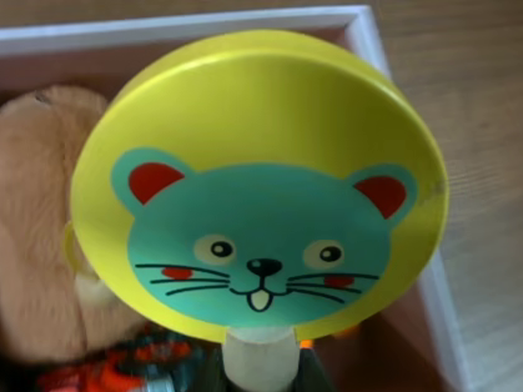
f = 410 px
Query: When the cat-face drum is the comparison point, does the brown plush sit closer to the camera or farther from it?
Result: farther
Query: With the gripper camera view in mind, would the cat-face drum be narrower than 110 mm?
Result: yes
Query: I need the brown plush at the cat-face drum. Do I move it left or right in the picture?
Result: right
